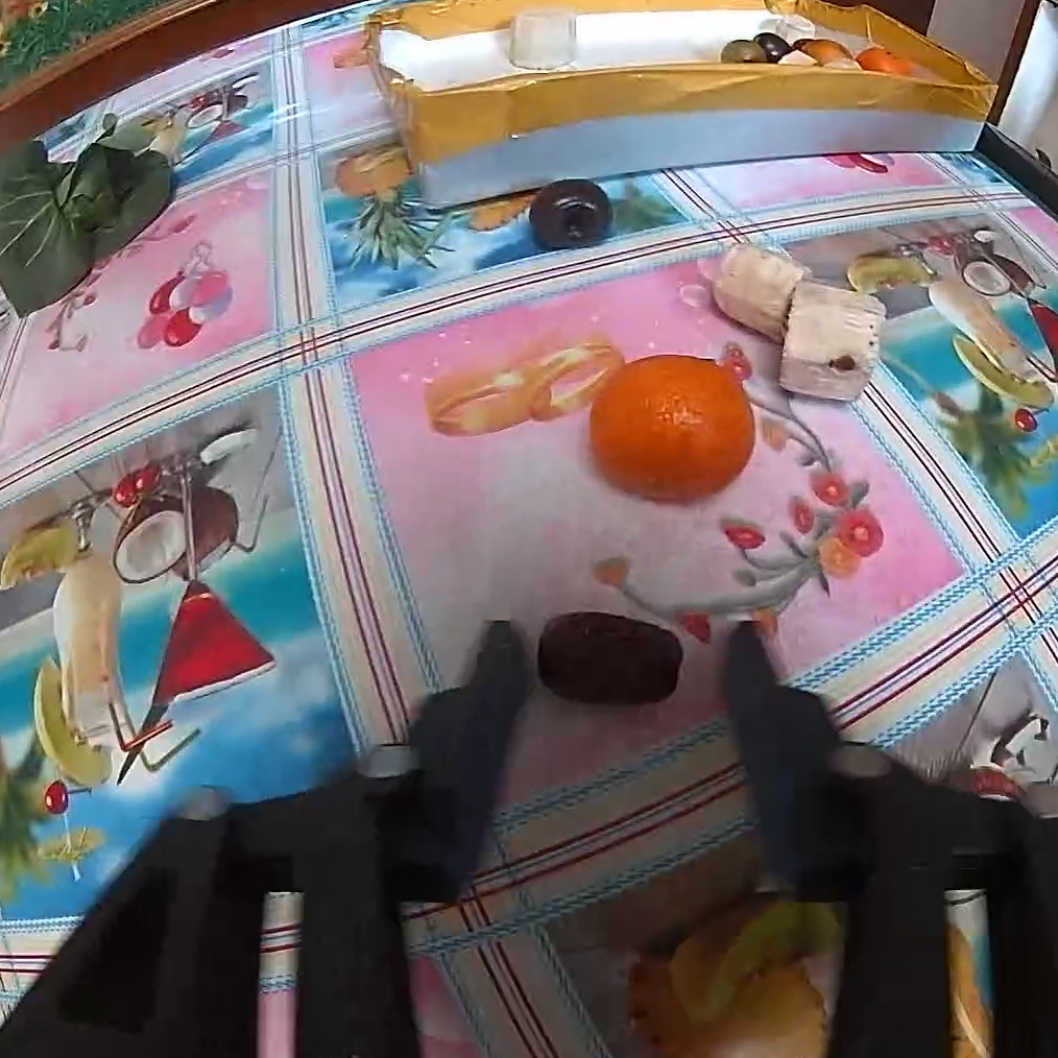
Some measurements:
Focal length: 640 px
Give the depth of the dark brown date-like fruit at x=612, y=655 relative to the camera. (Unit: centimetres)
11.3 cm
Report the longest visible dimension of the dark brown date-like fruit at x=612, y=655. (Unit: centimetres)
2.7 cm
Q: distance between the dark round fruit at x=570, y=215 and the gold-rimmed box at x=700, y=101, in centimetres?
7.2 cm
What's the camera depth reading for the dark round fruit at x=570, y=215, in centimetres?
19.2 cm
